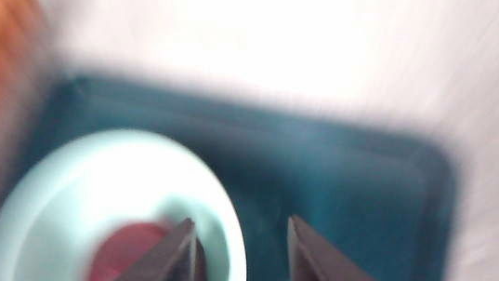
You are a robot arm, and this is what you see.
- Is the gripper currently to the right of the plum at 135,266, so that it must move left?
= Yes
- How far is the bowl at 75,217 displaced sideways from the gripper fingers in millimetres? Digits only. Positive means left.
= +88
- Forward distance along the approach axis, fingertips to the bowl at 75,217 in millimetres? Digits only.
= 89
